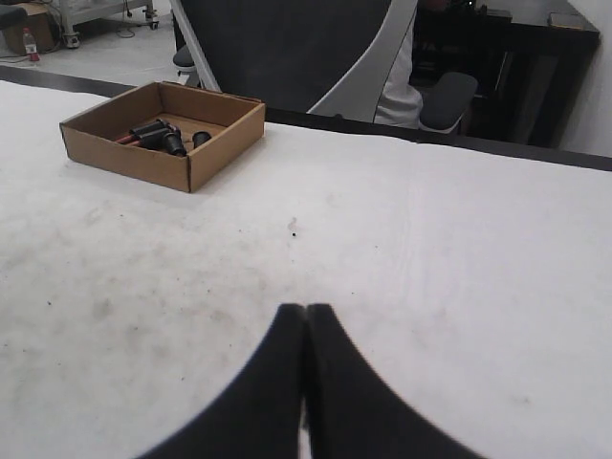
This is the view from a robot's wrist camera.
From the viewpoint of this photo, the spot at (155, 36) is 361.9 cm away.
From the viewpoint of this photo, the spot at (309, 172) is 49.5 cm away.
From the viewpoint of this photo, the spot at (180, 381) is 27.9 cm away.
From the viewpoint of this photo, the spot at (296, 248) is 38.9 cm away.
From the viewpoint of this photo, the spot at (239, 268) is 36.5 cm away.
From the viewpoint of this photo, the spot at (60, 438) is 24.6 cm away.
